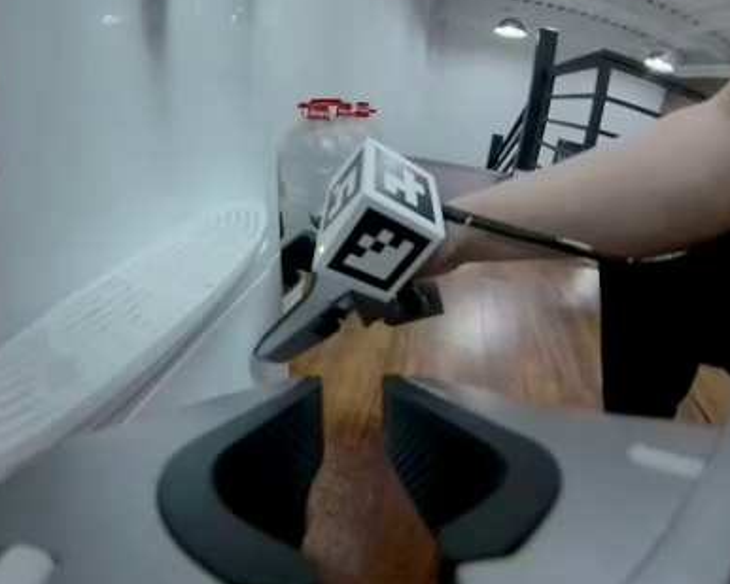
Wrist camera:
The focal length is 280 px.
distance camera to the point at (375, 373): 62.5 cm
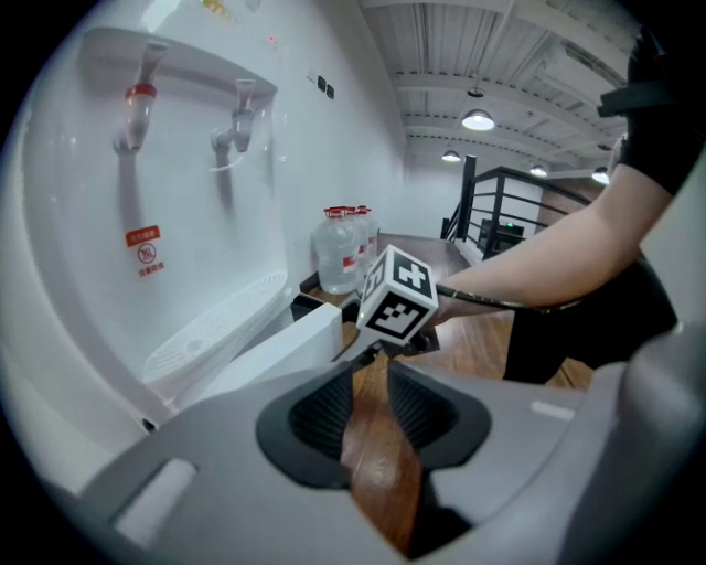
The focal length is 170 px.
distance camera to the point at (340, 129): 100.4 cm
